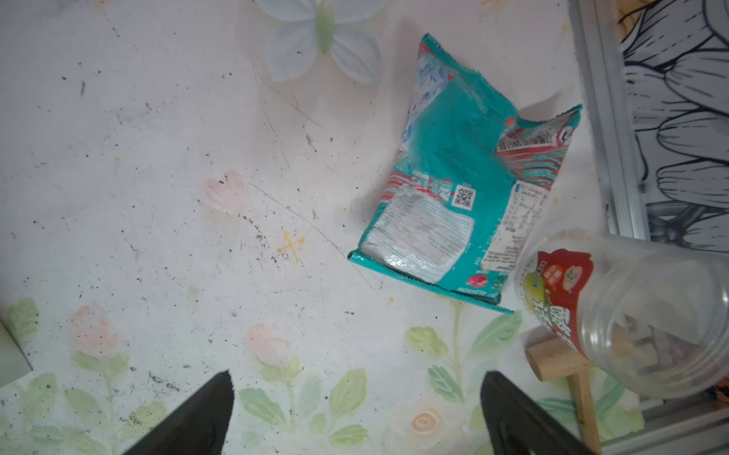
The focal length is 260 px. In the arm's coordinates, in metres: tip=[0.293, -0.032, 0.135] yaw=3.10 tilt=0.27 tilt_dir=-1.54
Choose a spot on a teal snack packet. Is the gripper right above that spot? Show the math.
Teal snack packet: at (453, 184)
Where the gripper would land: (362, 270)
Offset right in the image ~ 0.055 m
Offset up in the image ~ 0.067 m
Image right, in the arm's axes = (cos(yaw), sin(yaw)) = (cos(3.10), sin(3.10)) = (-0.999, 0.042)
Image up, in the arm's axes = (-sin(yaw), cos(yaw)) = (-0.042, -0.999)
Move = offset right * image right + offset up * image up = 0.055 * (-0.999, 0.042) + 0.067 * (-0.042, -0.999) = (-0.058, -0.065) m
Target = tip + move = (0.293, -0.032) + (-0.058, -0.065) = (0.235, -0.097) m
Distance to move = sqrt((-0.058)**2 + (-0.065)**2) = 0.087 m
Lined up (within 0.02 m)? 0.087 >= 0.02, so no
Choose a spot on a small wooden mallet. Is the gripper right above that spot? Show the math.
Small wooden mallet: at (553, 364)
Where the gripper would land: (362, 270)
Offset right in the image ~ 0.157 m
Offset up in the image ~ -0.067 m
Image right, in the arm's axes = (cos(yaw), sin(yaw)) = (cos(3.10), sin(3.10)) = (-0.999, 0.042)
Image up, in the arm's axes = (-sin(yaw), cos(yaw)) = (-0.042, -0.999)
Move = offset right * image right + offset up * image up = 0.157 * (-0.999, 0.042) + (-0.067) * (-0.042, -0.999) = (-0.154, 0.074) m
Target = tip + move = (0.293, -0.032) + (-0.154, 0.074) = (0.139, 0.042) m
Distance to move = sqrt((-0.154)**2 + 0.074**2) = 0.171 m
Lined up (within 0.02 m)? 0.171 >= 0.02, so no
